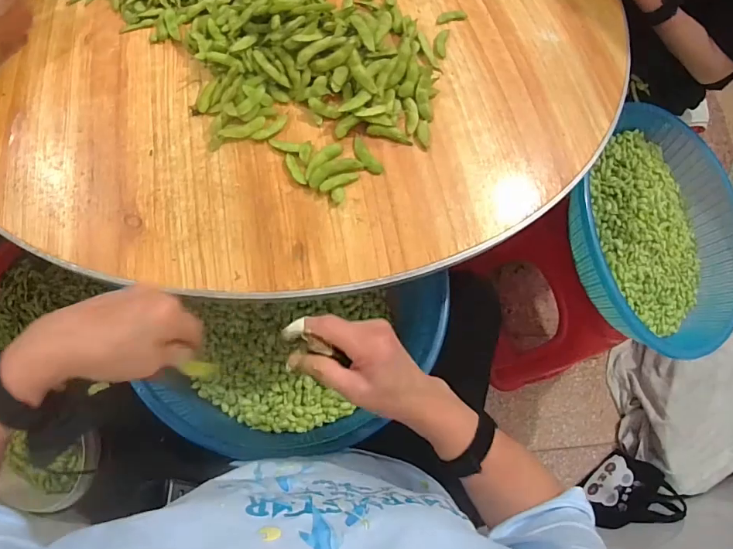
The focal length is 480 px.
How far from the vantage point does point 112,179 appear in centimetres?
41.9

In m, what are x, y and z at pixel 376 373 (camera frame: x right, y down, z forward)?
(0.009, 0.075, 0.358)

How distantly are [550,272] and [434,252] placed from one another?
1.598 feet

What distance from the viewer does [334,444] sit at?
0.517 m

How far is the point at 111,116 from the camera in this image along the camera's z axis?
0.434m

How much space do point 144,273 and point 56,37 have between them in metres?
0.353

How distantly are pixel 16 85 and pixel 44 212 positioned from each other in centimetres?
19.4

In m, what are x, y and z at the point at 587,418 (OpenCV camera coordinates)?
(0.628, 0.383, 1.166)

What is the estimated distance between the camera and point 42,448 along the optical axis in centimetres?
27.6

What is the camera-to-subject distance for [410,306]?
65.3cm

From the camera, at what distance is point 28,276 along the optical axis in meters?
0.977

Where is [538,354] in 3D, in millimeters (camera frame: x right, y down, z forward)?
(356, 160, 914)

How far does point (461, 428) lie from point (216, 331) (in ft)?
1.289

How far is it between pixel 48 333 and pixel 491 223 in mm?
394

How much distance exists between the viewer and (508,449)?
15.39 inches

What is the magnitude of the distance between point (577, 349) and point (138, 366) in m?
0.782

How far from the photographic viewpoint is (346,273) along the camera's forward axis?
1.413 ft

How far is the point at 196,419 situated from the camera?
51.6 cm
